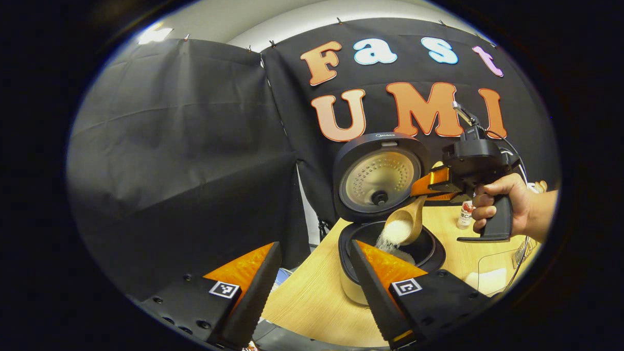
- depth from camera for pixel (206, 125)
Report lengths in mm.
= 573
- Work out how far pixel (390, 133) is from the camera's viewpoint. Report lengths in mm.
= 286
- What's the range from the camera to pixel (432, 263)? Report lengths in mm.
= 193
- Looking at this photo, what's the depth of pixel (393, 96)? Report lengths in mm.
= 631
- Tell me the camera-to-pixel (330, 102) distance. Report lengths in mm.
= 830
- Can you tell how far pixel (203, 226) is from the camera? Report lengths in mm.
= 528
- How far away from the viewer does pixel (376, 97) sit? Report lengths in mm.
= 681
